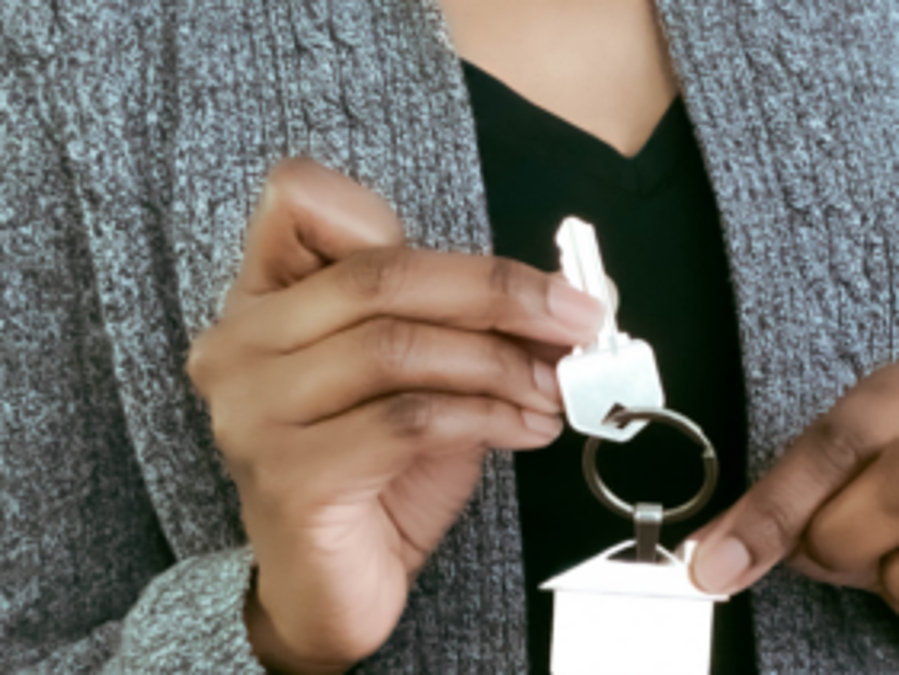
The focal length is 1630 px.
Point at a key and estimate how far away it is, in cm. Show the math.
Position in the image: (606, 356)
Opposite edges: (577, 219), (619, 439)
Apparent size = sqrt((619 - 577)**2 + (439 - 219)**2) = 224 px
Actual size ~ 5.3 cm
Depth = focal length * actual size / apparent size = 1630 * 5.3 / 224 = 38.6 cm
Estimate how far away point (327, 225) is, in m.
0.370
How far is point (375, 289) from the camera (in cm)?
35.9
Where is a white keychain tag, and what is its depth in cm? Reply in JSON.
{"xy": [638, 587], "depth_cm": 40.4}
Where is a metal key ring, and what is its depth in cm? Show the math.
Position in the image: (673, 423)
Opposite edges: (583, 452), (715, 468)
Apparent size = sqrt((715 - 583)**2 + (468 - 452)**2) = 133 px
Actual size ~ 3.2 cm
Depth = focal length * actual size / apparent size = 1630 * 3.2 / 133 = 39.2 cm
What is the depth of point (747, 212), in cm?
47.7
